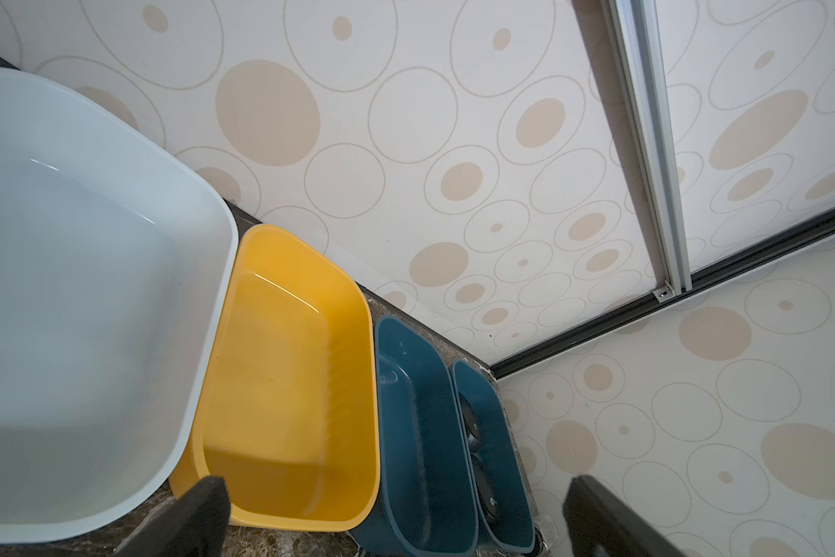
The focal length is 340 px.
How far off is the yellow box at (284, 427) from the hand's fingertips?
25.0 centimetres, roughly.
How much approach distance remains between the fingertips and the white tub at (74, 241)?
Looks like 17.8 centimetres.
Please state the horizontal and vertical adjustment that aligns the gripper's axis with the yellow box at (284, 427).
The gripper should go 10.2 centimetres left and 15.2 centimetres down.
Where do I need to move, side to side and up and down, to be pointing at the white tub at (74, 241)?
Correction is 23.4 centimetres left and 1.3 centimetres up.
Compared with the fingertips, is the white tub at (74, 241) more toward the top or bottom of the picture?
The white tub at (74, 241) is closer to the top edge than the fingertips.
